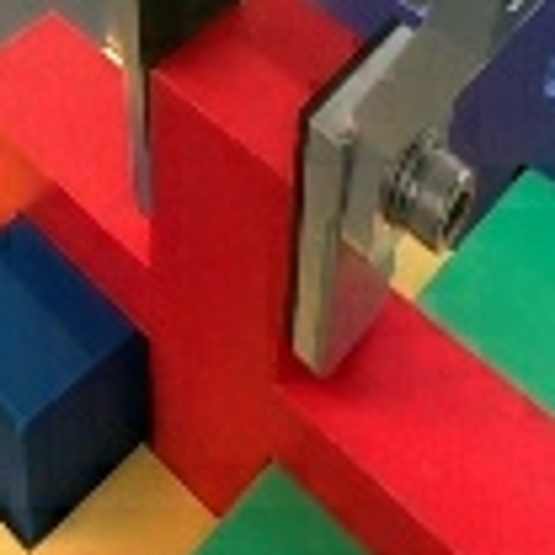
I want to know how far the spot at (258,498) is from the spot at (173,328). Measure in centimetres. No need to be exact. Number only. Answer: 3
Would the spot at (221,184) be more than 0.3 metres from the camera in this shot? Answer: no
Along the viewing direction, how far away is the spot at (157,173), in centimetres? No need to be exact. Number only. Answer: 14
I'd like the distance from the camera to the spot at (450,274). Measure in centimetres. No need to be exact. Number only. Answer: 19
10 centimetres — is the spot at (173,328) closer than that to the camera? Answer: no
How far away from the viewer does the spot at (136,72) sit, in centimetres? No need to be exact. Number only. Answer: 14
